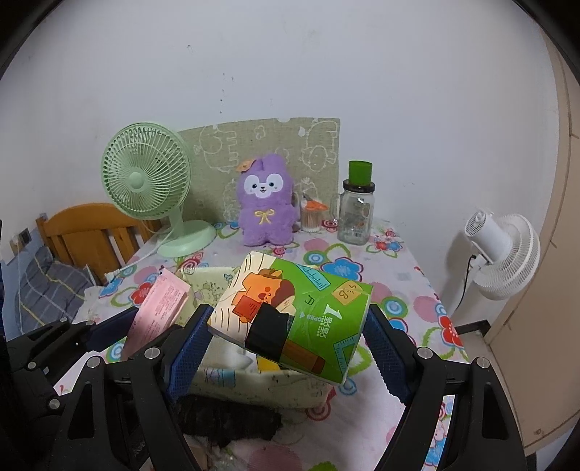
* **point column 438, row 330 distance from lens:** 280 mm
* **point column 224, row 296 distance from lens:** 111 mm
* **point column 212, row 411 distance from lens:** 171 mm
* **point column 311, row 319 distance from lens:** 97 mm
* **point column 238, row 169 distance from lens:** 523 mm
